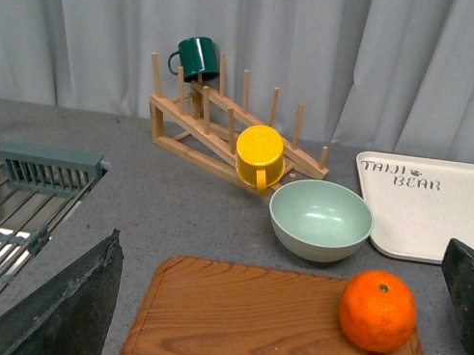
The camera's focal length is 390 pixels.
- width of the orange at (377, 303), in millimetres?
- 71 mm
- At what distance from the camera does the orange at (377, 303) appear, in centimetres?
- 36.2 cm
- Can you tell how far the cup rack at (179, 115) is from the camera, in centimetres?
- 67.5 cm
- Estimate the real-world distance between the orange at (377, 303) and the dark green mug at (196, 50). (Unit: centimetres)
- 52.6 cm
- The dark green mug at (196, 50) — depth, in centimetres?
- 69.3 cm
